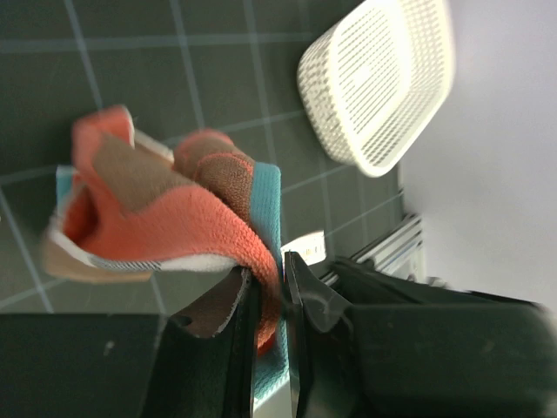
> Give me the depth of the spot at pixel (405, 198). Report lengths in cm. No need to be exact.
Approximately 86 cm.
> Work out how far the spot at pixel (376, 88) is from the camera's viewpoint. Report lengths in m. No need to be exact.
The depth is 0.65 m.
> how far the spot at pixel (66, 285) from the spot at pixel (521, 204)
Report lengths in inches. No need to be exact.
Best guess: 31 in.
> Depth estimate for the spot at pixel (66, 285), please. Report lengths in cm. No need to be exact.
Looks like 35 cm.
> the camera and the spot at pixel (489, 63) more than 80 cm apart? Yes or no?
no
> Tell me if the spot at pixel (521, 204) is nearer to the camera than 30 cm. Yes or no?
no
